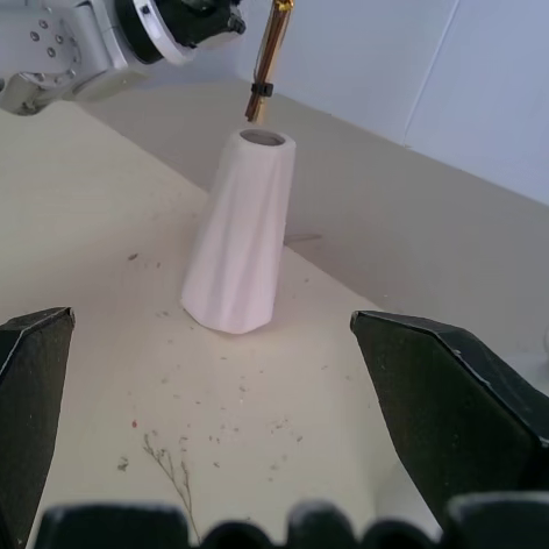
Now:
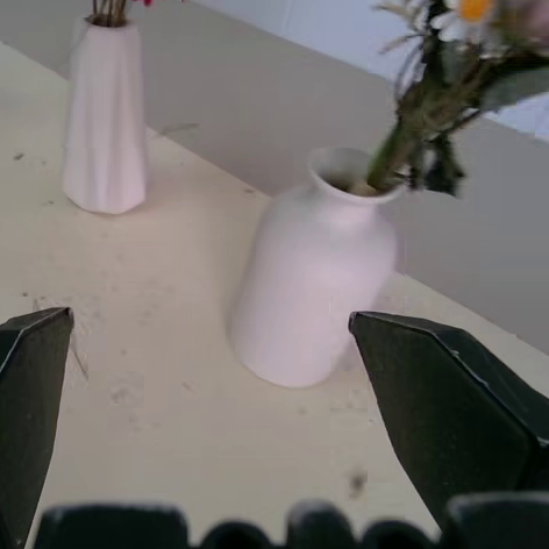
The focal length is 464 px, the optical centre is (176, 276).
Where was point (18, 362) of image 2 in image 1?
on the gripper
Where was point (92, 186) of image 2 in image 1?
[217, 301]
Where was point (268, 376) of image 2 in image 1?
out of view
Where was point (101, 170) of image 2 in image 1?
[231, 286]
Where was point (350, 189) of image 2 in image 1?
out of view
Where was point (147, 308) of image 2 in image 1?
[276, 460]
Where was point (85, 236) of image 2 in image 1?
[203, 356]
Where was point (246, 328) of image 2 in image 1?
hidden
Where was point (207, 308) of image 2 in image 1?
[349, 469]
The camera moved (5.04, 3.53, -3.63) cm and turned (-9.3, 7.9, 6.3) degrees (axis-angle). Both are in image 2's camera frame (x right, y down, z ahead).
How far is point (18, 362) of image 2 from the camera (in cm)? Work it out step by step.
In image 1: it moves with the camera, so can't triangulate
Estimated depth ≈ 7.2 cm
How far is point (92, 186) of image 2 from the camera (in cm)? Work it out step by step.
In image 1: (217, 301)
Lens distortion: small
With the camera's turn undone = (217, 301) rotated by (9.3, -7.9, -6.3) degrees = (151, 224)
Disparity in x = 151 - 92 = 59 px
Pixels from centre = 151 - 176 = -25 px
Depth = (focal length × move right - pixels from centre × move ahead) / disparity = (464 × 5.04 - (-25) × (-3.63)) / 59 = (2338.56 - 90.75) / 59 = 2247.81 / 59 = 38.1 cm
